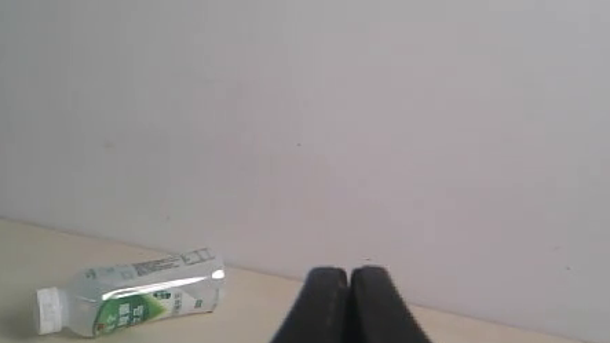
> Does the small bottle at [106, 299] measure wider than 3 cm?
Yes
> where is the small bottle at [106, 299] relative to the white cap at [48, 309] in camera left/right, up/down, forward/back terms? In centimeters, please.
right 4.8; up 0.6; forward 1.1
